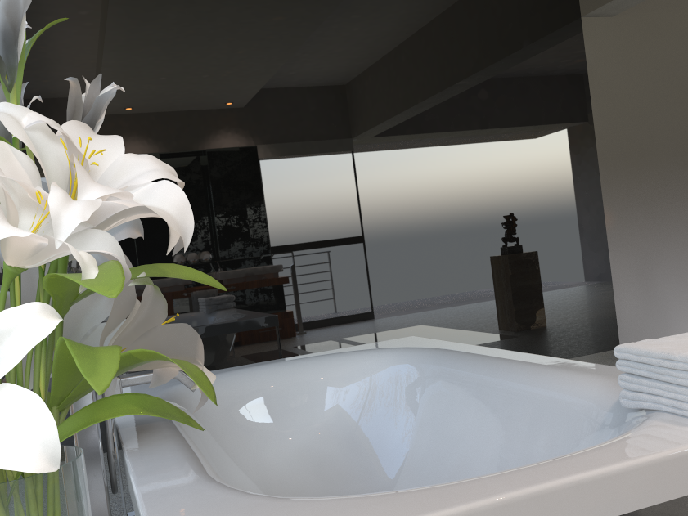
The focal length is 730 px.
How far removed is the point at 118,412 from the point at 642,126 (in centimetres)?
519

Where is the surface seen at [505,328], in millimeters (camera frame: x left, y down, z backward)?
(-1062, 462, -4767)

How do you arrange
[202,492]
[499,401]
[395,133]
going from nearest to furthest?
[202,492]
[499,401]
[395,133]

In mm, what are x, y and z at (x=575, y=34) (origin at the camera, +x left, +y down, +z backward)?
(-1591, -1535, -5040)

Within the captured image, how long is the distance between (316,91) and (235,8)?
0.66m

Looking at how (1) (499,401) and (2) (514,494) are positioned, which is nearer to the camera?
(2) (514,494)

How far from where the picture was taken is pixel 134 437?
6.16 ft

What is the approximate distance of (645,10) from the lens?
5255 millimetres

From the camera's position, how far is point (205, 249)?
13.5ft

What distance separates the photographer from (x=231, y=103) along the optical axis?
4.19 metres

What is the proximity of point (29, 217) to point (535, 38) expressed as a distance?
15.6ft

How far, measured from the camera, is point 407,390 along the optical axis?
108 inches

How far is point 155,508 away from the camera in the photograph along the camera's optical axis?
1.29 meters

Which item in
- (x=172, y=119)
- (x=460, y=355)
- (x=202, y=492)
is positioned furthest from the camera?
(x=172, y=119)

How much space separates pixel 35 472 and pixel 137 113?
368 cm

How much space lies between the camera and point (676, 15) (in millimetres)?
5356

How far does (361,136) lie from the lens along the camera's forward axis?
4460mm

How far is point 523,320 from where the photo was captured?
4.82 meters

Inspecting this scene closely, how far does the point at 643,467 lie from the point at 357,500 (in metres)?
0.49

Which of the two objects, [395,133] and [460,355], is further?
[395,133]

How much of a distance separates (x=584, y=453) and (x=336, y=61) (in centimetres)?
351

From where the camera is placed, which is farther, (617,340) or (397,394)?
(617,340)

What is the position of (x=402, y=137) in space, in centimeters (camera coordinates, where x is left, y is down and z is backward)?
(-37, -75, -456)
